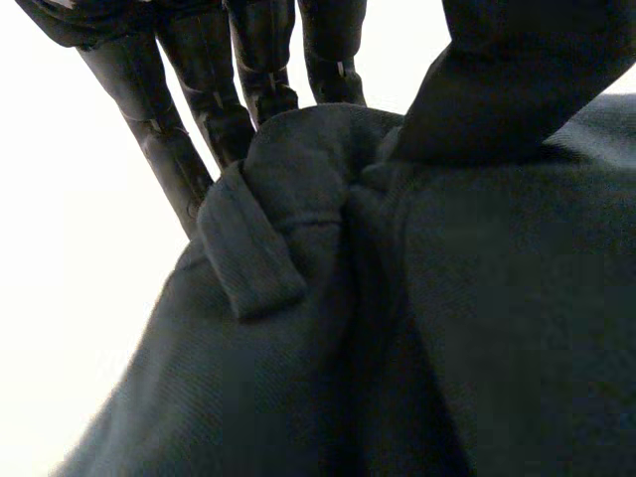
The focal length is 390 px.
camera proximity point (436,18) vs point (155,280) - point (155,280)
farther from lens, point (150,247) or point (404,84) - point (404,84)
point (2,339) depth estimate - 19 in
